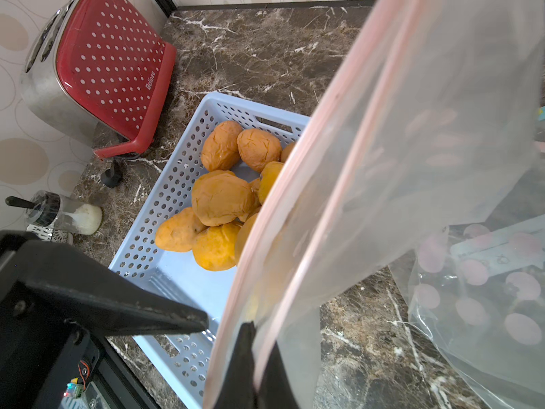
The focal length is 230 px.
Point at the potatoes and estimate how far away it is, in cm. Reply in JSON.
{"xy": [221, 198], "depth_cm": 28.5}
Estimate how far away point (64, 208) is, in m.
0.448
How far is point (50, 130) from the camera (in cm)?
56.5
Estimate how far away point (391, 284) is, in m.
0.277
